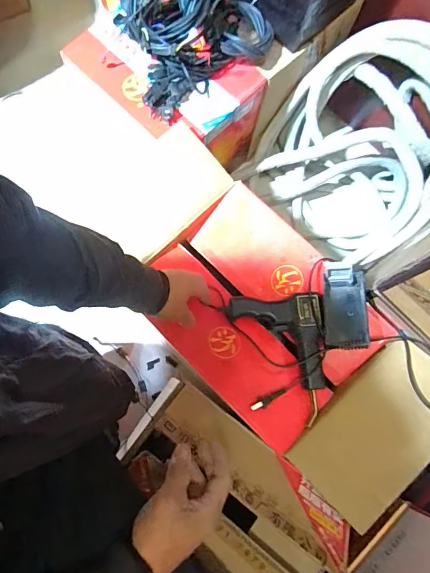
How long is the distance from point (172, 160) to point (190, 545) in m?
0.592

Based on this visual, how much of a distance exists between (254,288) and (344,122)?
1.966ft

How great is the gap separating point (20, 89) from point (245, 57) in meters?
0.645

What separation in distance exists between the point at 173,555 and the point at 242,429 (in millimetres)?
264

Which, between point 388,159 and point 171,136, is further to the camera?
point 388,159

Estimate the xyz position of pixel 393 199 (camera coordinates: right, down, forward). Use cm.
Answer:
(41.8, -20.5, 102.2)

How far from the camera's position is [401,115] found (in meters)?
0.832

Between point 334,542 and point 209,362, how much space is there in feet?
0.983

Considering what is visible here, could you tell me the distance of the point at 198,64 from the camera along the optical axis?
745mm

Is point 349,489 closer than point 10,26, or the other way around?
point 349,489

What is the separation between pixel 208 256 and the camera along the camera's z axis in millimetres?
756

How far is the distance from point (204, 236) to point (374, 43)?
1.553ft

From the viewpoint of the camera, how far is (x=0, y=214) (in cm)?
32.2

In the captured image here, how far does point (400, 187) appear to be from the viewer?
101.3cm

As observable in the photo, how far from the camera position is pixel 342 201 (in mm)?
1032

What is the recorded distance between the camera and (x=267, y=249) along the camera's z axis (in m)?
0.752

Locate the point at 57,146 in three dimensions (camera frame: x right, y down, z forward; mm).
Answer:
(-425, -375, 1064)

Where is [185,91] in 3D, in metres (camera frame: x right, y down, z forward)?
(-0.057, -0.357, 0.757)

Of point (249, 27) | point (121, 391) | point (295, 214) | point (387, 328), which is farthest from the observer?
point (295, 214)

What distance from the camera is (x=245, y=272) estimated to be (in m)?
0.757

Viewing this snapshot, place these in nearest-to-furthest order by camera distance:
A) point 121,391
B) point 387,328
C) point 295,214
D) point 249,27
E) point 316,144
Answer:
point 121,391
point 387,328
point 249,27
point 316,144
point 295,214

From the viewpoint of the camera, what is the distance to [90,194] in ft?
3.440

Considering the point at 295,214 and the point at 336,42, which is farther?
the point at 295,214
